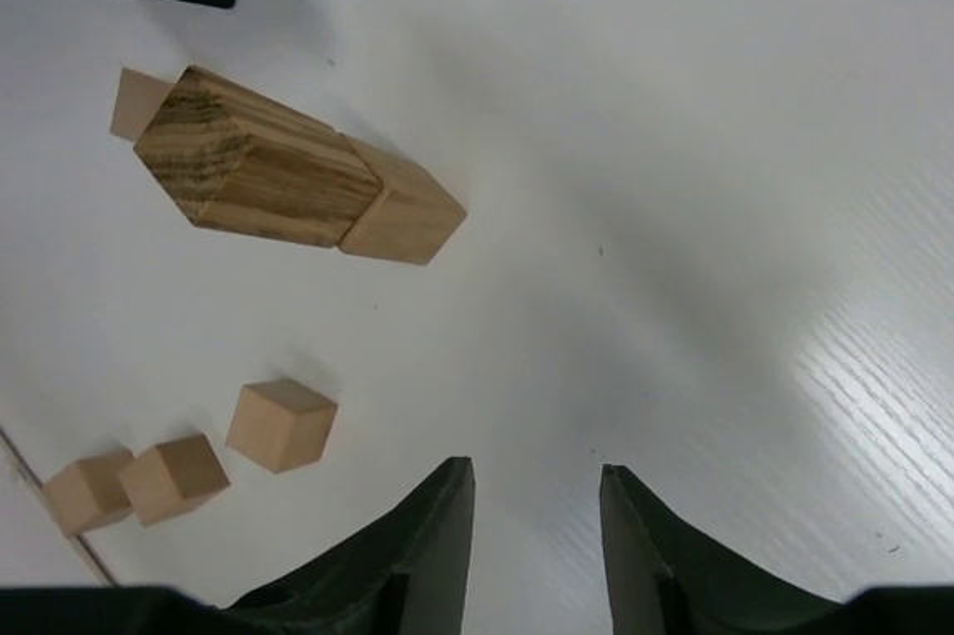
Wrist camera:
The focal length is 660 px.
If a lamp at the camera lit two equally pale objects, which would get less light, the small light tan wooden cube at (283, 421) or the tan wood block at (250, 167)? the small light tan wooden cube
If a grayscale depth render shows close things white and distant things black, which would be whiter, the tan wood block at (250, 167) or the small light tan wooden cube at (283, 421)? the tan wood block
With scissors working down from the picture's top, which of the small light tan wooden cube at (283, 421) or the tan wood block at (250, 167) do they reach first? the tan wood block
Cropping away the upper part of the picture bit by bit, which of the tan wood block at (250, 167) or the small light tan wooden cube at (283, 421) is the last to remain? the small light tan wooden cube
